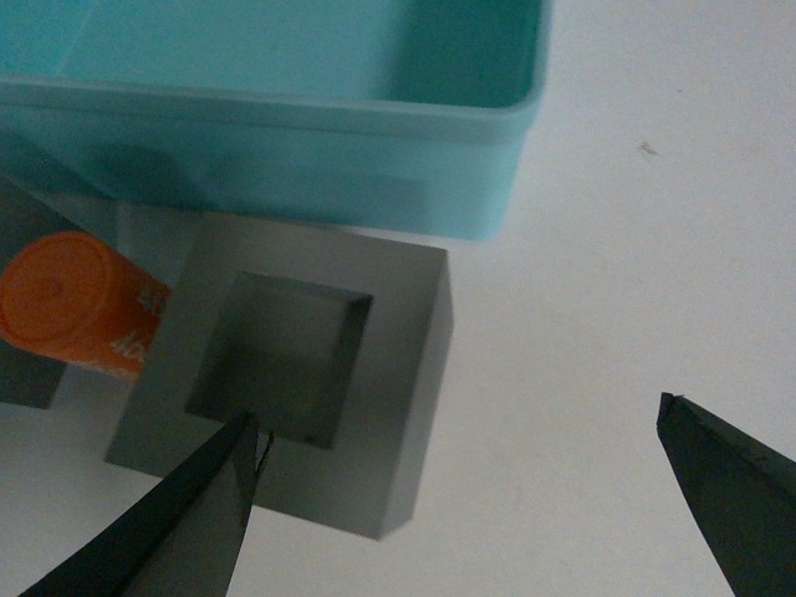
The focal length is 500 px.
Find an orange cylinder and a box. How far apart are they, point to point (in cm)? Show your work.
Orange cylinder: pixel (78, 305), depth ≈ 17.6 cm
Box: pixel (361, 112), depth ≈ 16.4 cm
Gap across the image ≈ 12.1 cm
Depth gap = 17.6 − 16.4 = 1.2 cm
Distance = √(gap across the image² + depth gap²) = √(12.1² + 1.2²) = 12.2 cm
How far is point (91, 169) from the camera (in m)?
0.251
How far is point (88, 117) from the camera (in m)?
0.202
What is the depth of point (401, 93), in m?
0.288
